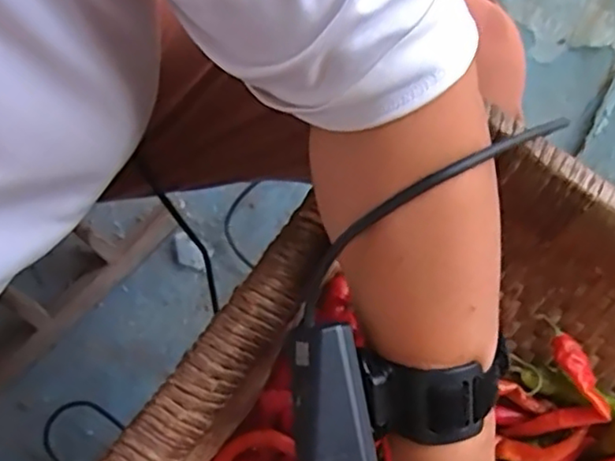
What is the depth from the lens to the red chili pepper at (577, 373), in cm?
37.0
